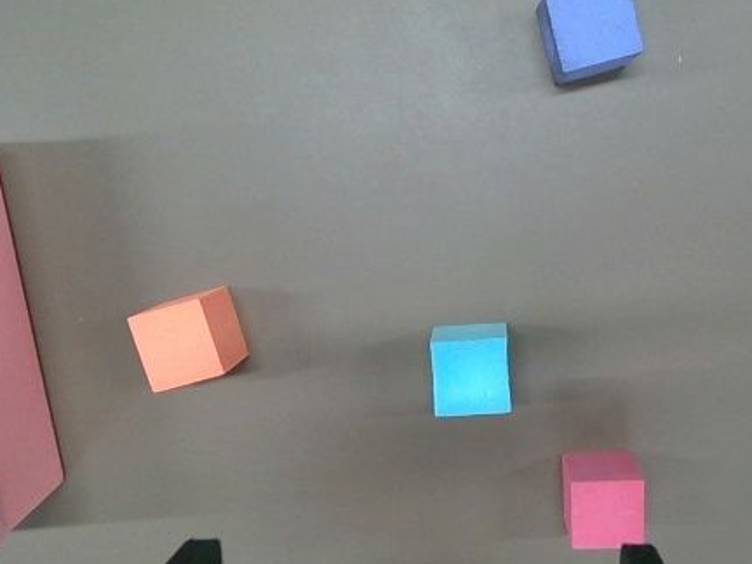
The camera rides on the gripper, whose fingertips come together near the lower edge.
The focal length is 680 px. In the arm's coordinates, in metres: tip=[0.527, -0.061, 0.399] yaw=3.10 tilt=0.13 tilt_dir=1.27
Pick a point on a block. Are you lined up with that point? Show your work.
Block: at (587, 16)
Going straight down, the gripper lands at: (469, 276)
Error right in the image ≈ 0.086 m
Error up in the image ≈ 0.191 m
Image right, in the arm's axes = (cos(yaw), sin(yaw)) = (cos(3.10), sin(3.10)) = (-0.999, 0.042)
Image up, in the arm's axes = (-sin(yaw), cos(yaw)) = (-0.042, -0.999)
Move = error right × image right + error up × image up = 0.086 × (-0.999, 0.042) + 0.191 × (-0.042, -0.999) = (-0.094, -0.187) m
Target = tip + move = (0.527, -0.061) + (-0.094, -0.187) = (0.433, -0.248) m
Length of the move = √((-0.094)² + (-0.187)²) = 0.209 m
Lined up (within 0.02 m)? 0.209 ≥ 0.02, so no
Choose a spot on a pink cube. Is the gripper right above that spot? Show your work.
Pink cube: at (603, 483)
Going straight down, the gripper lands at: (469, 276)
Error right in the image ≈ 0.103 m
Error up in the image ≈ -0.153 m
Image right, in the arm's axes = (cos(yaw), sin(yaw)) = (cos(3.10), sin(3.10)) = (-0.999, 0.042)
Image up, in the arm's axes = (-sin(yaw), cos(yaw)) = (-0.042, -0.999)
Move = error right × image right + error up × image up = 0.103 × (-0.999, 0.042) + (-0.153) × (-0.042, -0.999) = (-0.096, 0.157) m
Target = tip + move = (0.527, -0.061) + (-0.096, 0.157) = (0.431, 0.096) m
Length of the move = √((-0.096)² + 0.157²) = 0.184 m
Lined up (within 0.02 m)? 0.184 ≥ 0.02, so no
